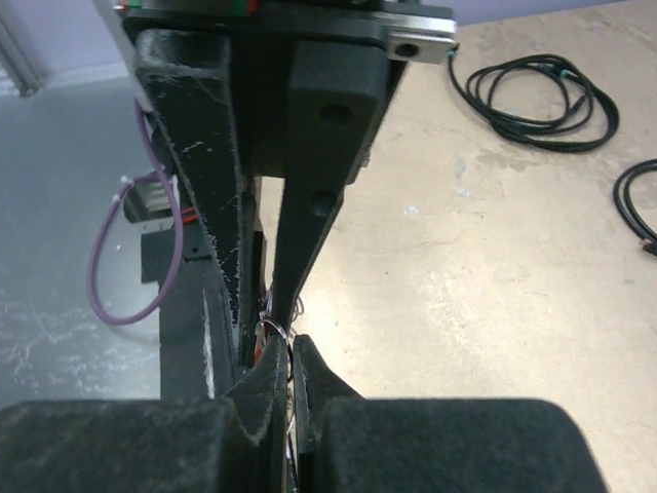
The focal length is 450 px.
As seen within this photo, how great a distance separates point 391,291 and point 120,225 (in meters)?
0.318

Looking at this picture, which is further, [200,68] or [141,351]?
[141,351]

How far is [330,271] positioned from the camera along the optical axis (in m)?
0.482

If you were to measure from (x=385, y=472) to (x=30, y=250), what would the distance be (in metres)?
0.572

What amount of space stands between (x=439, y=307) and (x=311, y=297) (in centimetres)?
13.1

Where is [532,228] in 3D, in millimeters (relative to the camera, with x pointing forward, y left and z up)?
(513, -226, 20)

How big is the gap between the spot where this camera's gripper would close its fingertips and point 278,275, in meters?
0.019

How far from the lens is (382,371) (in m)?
0.423

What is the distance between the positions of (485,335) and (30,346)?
1.482ft

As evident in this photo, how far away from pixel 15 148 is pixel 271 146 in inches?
23.98

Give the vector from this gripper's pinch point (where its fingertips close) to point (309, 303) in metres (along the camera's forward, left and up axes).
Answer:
(0.314, 0.008, -0.031)

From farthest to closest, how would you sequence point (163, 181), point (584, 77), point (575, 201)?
point (584, 77)
point (575, 201)
point (163, 181)

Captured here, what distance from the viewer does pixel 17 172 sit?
1.806 feet

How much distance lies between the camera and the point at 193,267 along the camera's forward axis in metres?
0.475

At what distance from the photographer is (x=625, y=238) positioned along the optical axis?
19.92 inches

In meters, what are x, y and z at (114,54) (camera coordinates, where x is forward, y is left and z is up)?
(0.662, 0.329, 0.294)

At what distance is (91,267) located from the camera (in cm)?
46.9

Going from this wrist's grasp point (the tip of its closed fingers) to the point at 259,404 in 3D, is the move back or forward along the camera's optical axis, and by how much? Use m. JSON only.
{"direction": "back", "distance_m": 0.064}

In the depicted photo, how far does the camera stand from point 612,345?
0.439 meters

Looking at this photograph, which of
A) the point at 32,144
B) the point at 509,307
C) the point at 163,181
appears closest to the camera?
the point at 163,181

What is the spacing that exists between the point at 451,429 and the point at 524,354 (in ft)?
1.460

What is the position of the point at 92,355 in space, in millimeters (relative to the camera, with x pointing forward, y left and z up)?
(420, 232, -108)

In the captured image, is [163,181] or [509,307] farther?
[509,307]

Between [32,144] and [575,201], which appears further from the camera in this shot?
[32,144]

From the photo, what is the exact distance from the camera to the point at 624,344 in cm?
44.0

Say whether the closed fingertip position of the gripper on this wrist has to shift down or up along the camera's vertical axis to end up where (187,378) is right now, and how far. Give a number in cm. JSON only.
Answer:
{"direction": "down", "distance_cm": 9.6}

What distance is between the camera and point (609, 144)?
0.585 m
